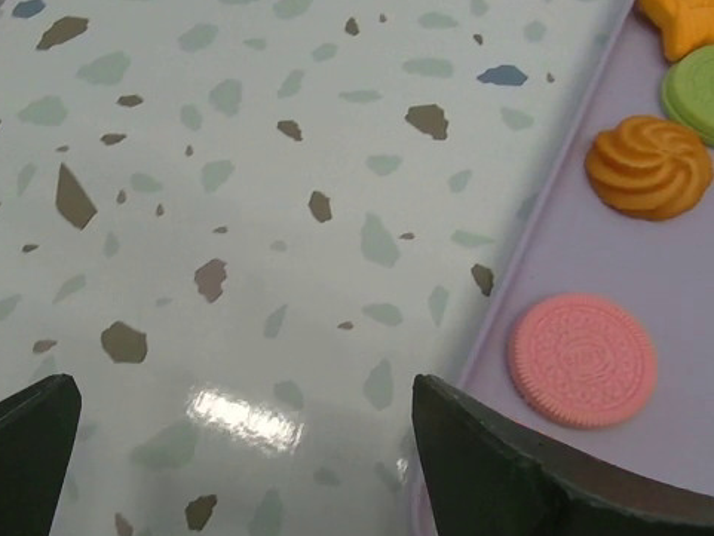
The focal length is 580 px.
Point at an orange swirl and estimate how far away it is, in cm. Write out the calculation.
Position in the image: (649, 167)
Edges: (596, 141), (702, 194)
Apparent span = sqrt((702 - 596)^2 + (194 - 141)^2) = 119 px
Actual span ≈ 3.9 cm
Distance from the camera = focal length * actual span / apparent span = 580 * 3.9 / 119 = 19.0 cm
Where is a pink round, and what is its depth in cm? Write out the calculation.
Position in the image: (582, 360)
Edges: (508, 360), (656, 360)
Apparent span = 656 - 508 = 148 px
Actual span ≈ 4.6 cm
Distance from the camera = focal length * actual span / apparent span = 580 * 4.6 / 148 = 18.0 cm
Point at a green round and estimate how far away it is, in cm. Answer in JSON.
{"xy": [711, 92], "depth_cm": 21.4}
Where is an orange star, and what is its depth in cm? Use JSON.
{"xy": [696, 3], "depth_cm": 22.3}
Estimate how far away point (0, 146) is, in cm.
24.6
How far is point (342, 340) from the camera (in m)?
0.202
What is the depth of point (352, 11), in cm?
25.7
